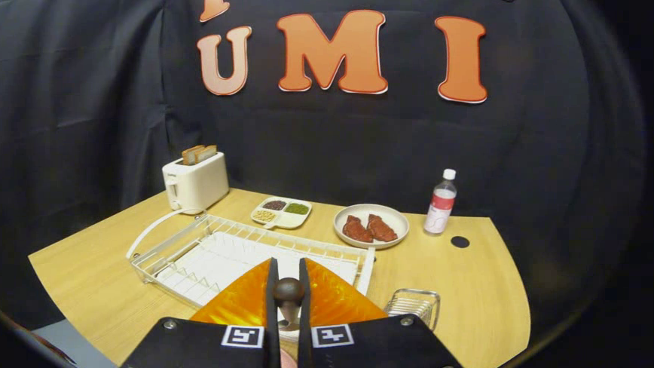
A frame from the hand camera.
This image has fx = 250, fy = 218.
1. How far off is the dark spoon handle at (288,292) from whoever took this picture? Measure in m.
approximately 0.104 meters
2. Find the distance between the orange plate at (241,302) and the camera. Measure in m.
approximately 0.094 meters
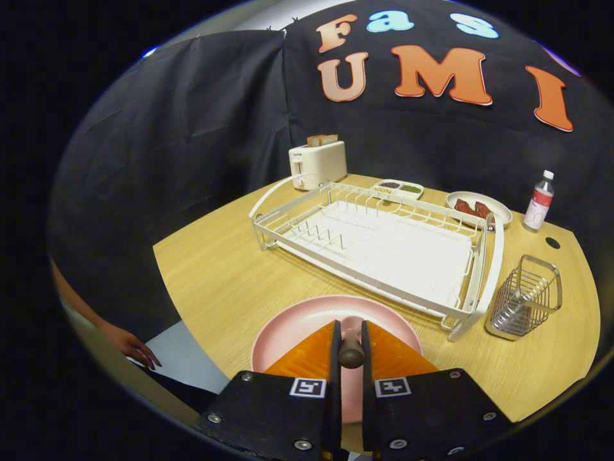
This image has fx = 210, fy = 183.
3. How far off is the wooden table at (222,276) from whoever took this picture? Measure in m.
approximately 0.405 meters
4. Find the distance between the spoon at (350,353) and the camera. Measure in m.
approximately 0.091 meters
